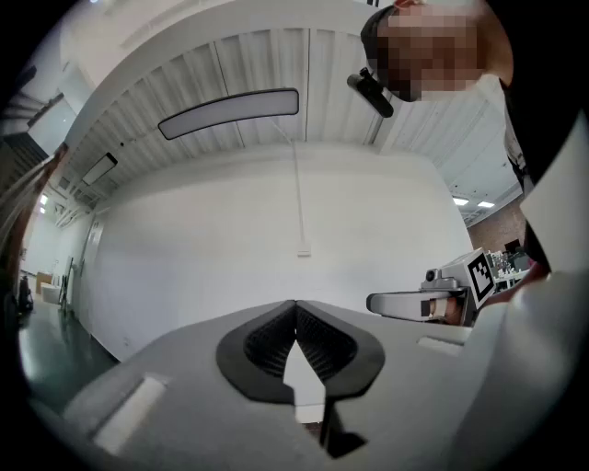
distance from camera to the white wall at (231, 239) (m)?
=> Along the camera's viewing axis, the white wall at (231, 239) is 1.018m out.
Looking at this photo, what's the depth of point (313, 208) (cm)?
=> The range from the camera to point (313, 208) is 111.3cm.
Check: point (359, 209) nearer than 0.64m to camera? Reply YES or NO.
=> NO
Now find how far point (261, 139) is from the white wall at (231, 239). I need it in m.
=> The real-world distance between the white wall at (231, 239) and point (261, 139) is approximately 1.241m.
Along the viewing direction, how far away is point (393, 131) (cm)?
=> The depth of point (393, 131) is 115.3cm.
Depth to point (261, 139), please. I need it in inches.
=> The distance from the camera to point (261, 139) is 56.7in.
